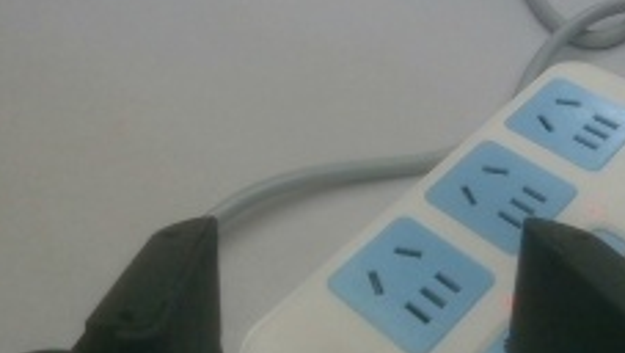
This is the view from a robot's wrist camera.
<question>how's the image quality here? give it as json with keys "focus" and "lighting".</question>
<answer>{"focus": "a bit soft", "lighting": "dim and fairly even"}</answer>
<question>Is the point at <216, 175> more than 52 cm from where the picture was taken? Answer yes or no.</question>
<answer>no</answer>
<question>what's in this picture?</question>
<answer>a white power strip with light blue socket panels and a grey cable sits on a pale surface, with dark gripper fingers poking in at the bottom.</answer>
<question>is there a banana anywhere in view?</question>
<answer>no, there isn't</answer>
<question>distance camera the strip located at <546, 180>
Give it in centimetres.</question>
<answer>roughly 18.2 cm</answer>
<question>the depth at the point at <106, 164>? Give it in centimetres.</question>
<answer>roughly 24.3 cm</answer>
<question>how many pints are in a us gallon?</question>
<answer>8 pints</answer>
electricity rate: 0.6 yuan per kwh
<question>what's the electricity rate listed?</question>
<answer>the listed rate is 0.6 yuan per kwh.</answer>
